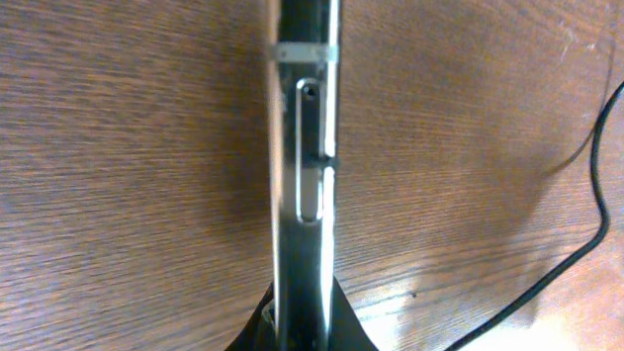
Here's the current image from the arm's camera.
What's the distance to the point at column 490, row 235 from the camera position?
8.2 inches or so.
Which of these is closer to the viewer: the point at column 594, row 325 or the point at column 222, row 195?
The point at column 222, row 195 is closer.
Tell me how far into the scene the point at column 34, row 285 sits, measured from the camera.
Close to 3.4 inches.
